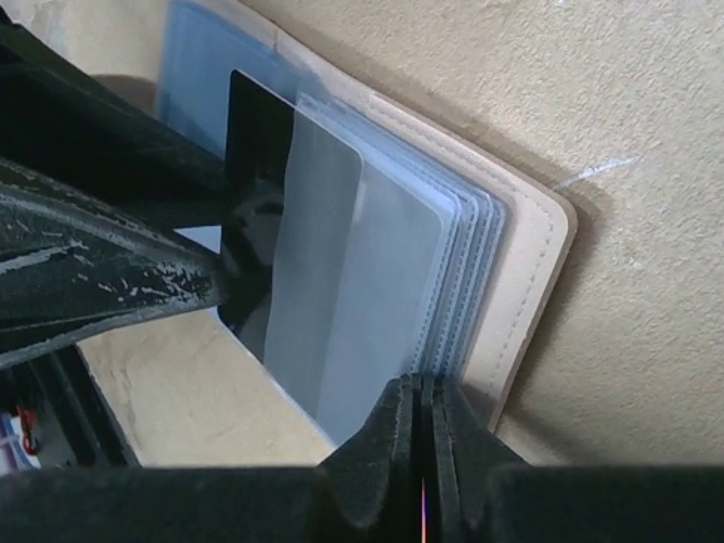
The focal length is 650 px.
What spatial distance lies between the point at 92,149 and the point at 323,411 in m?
0.098

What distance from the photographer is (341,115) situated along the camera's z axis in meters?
0.164

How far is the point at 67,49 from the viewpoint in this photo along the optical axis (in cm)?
30.1

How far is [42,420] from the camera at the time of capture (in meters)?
0.405

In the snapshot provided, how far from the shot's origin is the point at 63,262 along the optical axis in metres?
0.158

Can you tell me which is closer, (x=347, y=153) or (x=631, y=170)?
(x=631, y=170)

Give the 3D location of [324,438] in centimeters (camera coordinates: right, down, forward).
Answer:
(-1.1, 5.0, 19.7)

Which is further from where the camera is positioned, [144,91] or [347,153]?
[144,91]

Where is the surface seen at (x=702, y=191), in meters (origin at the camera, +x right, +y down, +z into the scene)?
(0.059, -0.014, 0.106)

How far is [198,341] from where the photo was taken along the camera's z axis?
26.4 cm

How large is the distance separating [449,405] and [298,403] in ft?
0.314

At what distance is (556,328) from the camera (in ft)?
0.440

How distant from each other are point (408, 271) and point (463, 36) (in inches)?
2.12

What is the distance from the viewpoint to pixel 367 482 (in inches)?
3.27

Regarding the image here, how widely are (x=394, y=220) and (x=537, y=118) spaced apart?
0.135 ft

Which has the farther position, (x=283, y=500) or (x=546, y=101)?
(x=546, y=101)

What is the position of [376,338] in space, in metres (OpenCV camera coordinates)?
(0.004, 0.017, 0.165)

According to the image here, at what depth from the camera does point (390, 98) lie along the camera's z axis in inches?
6.10

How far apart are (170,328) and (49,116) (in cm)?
12.0

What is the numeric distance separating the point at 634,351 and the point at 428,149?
6.2 cm

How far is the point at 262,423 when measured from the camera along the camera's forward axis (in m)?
0.238

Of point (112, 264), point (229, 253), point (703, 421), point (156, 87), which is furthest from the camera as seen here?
point (156, 87)

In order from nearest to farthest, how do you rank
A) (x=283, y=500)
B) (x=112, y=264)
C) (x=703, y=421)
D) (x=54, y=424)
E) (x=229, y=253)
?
1. (x=283, y=500)
2. (x=703, y=421)
3. (x=112, y=264)
4. (x=229, y=253)
5. (x=54, y=424)
